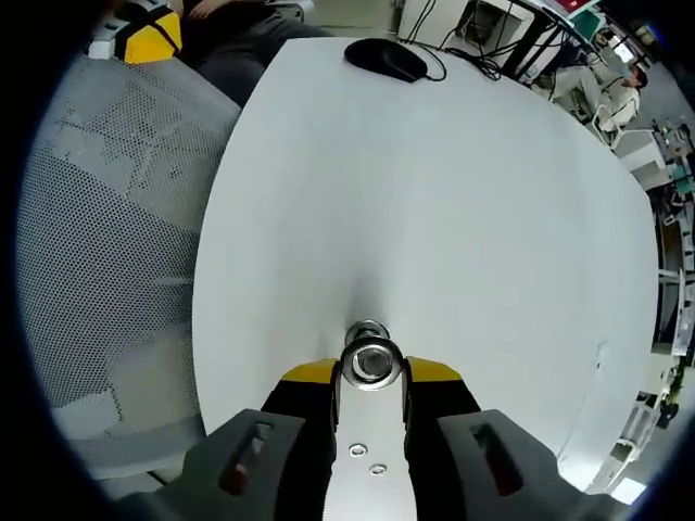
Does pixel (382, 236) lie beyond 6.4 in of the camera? Yes
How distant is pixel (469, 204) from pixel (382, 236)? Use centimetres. The distance is about 10 cm.
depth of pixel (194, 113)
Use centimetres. 17 cm or so.
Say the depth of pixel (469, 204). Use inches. It's 8 in away.
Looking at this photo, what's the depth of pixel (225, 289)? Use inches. About 8 in.
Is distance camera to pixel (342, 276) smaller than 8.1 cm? No
